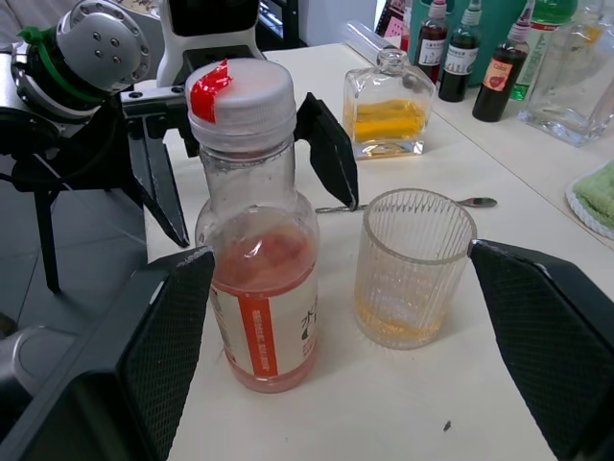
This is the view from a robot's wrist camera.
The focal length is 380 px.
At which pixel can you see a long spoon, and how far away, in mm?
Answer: (478, 203), 384mm
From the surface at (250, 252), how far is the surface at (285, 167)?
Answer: ~40mm.
